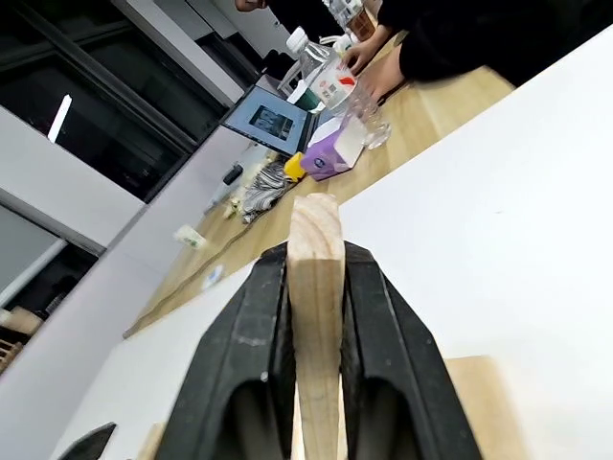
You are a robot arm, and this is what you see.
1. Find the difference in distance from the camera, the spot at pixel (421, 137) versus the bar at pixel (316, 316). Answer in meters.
0.369 m.
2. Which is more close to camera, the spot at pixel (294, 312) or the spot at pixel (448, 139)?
The spot at pixel (294, 312).
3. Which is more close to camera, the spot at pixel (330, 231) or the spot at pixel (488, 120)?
The spot at pixel (330, 231).
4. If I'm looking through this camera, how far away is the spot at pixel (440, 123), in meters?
0.429 m.
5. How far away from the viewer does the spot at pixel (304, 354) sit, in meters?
0.079 m.
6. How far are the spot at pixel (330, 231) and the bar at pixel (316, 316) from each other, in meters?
0.022 m.
